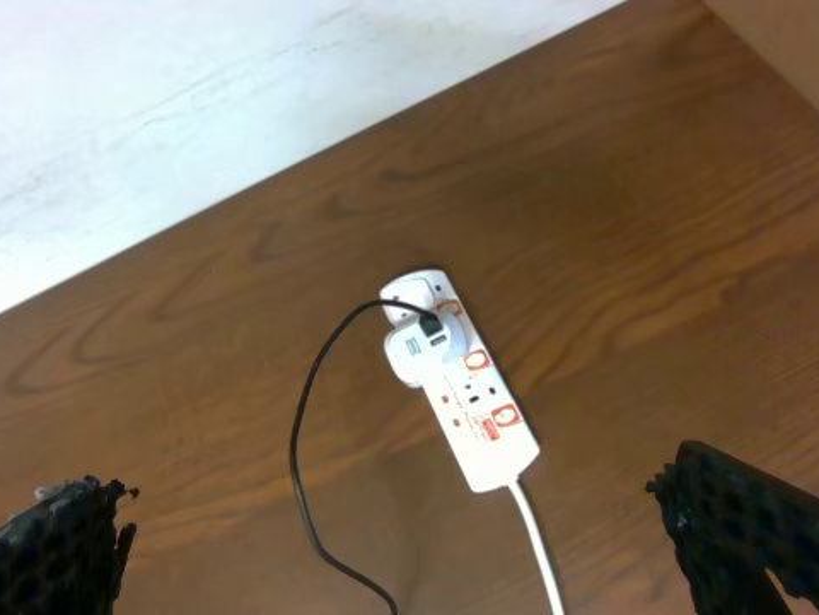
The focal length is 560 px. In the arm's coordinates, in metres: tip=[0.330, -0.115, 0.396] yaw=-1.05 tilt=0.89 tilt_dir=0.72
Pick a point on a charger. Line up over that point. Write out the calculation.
Charger: at (418, 349)
Where the gripper would land: (489, 553)
Error right in the picture ≈ -0.044 m
Error up in the picture ≈ 0.160 m
Picture right, in the arm's axes = (cos(yaw), sin(yaw)) = (cos(-1.05), sin(-1.05)) = (0.498, -0.867)
Picture up, in the arm's axes = (-sin(yaw), cos(yaw)) = (0.867, 0.498)
Move = error right × picture right + error up × picture up = -0.044 × (0.498, -0.867) + 0.160 × (0.867, 0.498) = (0.117, 0.118) m
New position = tip + move = (0.330, -0.115) + (0.117, 0.118) = (0.447, 0.003) m
Length of the move = √(0.117² + 0.118²) = 0.166 m
Lined up before the move (within 0.02 m)? 0.166 ≥ 0.02, so no
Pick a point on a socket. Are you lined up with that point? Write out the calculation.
Socket: at (463, 397)
Where the gripper would land: (489, 553)
Error right in the picture ≈ -0.012 m
Error up in the picture ≈ 0.126 m
Picture right, in the arm's axes = (cos(yaw), sin(yaw)) = (cos(-1.05), sin(-1.05)) = (0.498, -0.867)
Picture up, in the arm's axes = (-sin(yaw), cos(yaw)) = (0.867, 0.498)
Move = error right × picture right + error up × picture up = -0.012 × (0.498, -0.867) + 0.126 × (0.867, 0.498) = (0.103, 0.073) m
New position = tip + move = (0.330, -0.115) + (0.103, 0.073) = (0.433, -0.042) m
Length of the move = √(0.103² + 0.073²) = 0.126 m
Lined up (within 0.02 m)? 0.126 ≥ 0.02, so no
